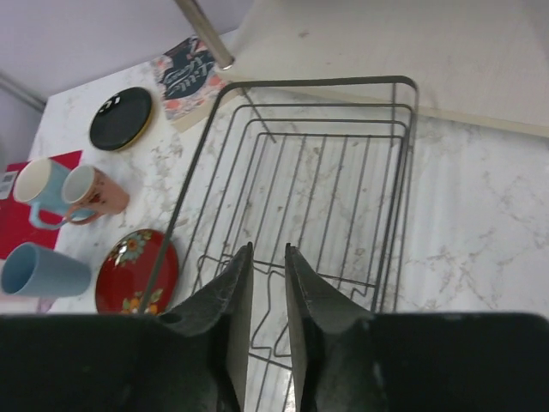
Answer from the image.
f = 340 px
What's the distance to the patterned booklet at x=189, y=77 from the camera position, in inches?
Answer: It's about 24.5 in away.
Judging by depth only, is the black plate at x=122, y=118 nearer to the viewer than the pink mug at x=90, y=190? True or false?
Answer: False
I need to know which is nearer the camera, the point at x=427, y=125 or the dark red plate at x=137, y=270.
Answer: Going with the point at x=427, y=125.
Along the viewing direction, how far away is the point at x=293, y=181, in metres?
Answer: Somewhere near 0.485 m.
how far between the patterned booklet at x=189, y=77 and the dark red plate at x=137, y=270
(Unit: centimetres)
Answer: Around 36.0 cm, point to point.
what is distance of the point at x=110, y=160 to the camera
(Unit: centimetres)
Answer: 66.3 cm or so.
